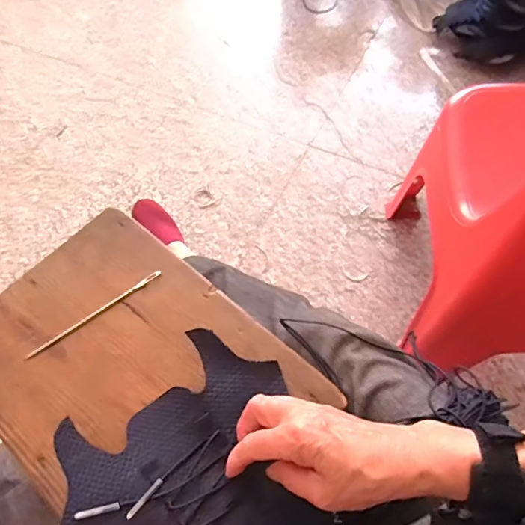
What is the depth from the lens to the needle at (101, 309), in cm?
47.3
